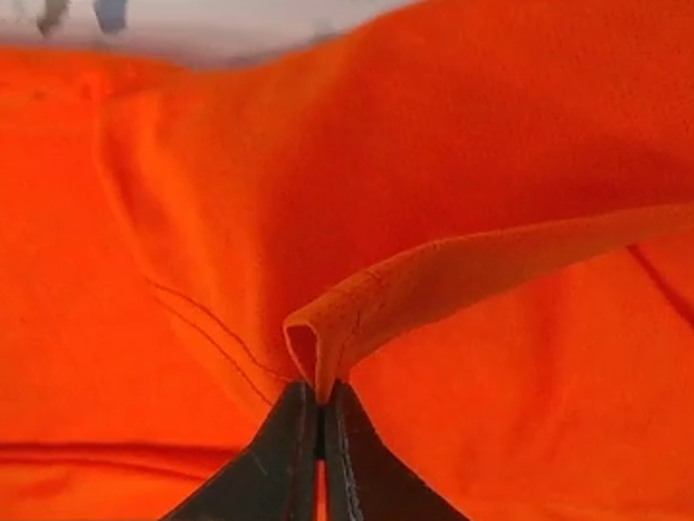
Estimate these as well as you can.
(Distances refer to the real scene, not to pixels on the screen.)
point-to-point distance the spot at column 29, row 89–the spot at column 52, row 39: 2 cm
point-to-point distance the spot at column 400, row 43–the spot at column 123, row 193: 11 cm
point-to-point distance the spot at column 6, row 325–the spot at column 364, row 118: 20 cm
